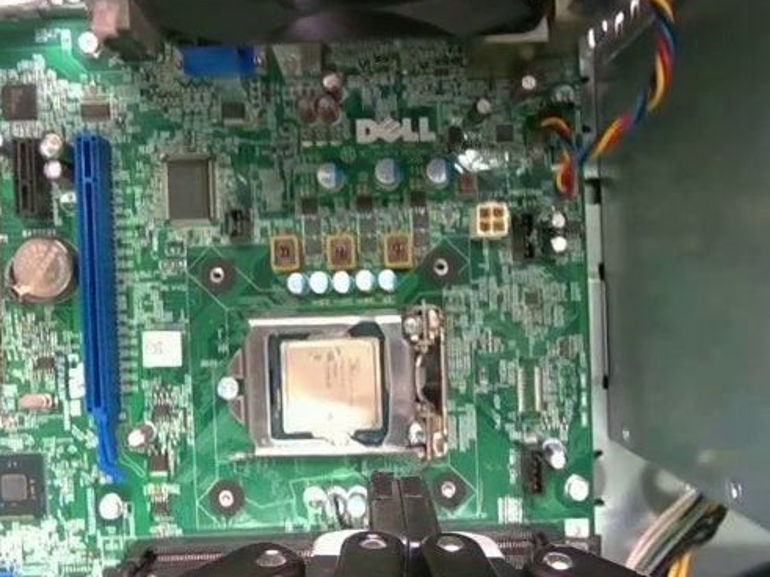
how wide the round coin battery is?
In reality, the round coin battery is 2.3cm wide.
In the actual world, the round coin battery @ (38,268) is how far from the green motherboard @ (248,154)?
The green motherboard lies at a distance from the round coin battery of about 7.9cm.
